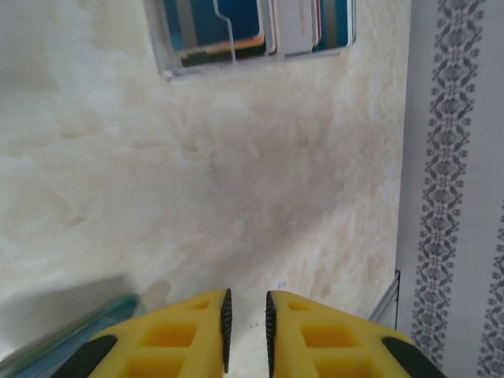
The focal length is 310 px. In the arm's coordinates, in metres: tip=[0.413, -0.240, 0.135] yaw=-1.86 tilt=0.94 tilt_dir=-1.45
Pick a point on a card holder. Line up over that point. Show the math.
Card holder: pixel (200, 35)
Where the gripper would land: (82, 237)
Error right in the image ≈ 0.057 m
Error up in the image ≈ 0.112 m
Image right, in the arm's axes = (cos(yaw), sin(yaw)) = (cos(-1.86), sin(-1.86)) = (-0.285, -0.958)
Image up, in the arm's axes = (-sin(yaw), cos(yaw)) = (0.958, -0.285)
Move = error right × image right + error up × image up = 0.057 × (-0.285, -0.958) + 0.112 × (0.958, -0.285) = (0.091, -0.087) m
Goal = tip + move = (0.413, -0.240) + (0.091, -0.087) = (0.504, -0.327) m
Distance to move = √(0.091² + (-0.087)²) = 0.126 m
Lined up before moving (within 0.02 m)? 0.126 ≥ 0.02, so no
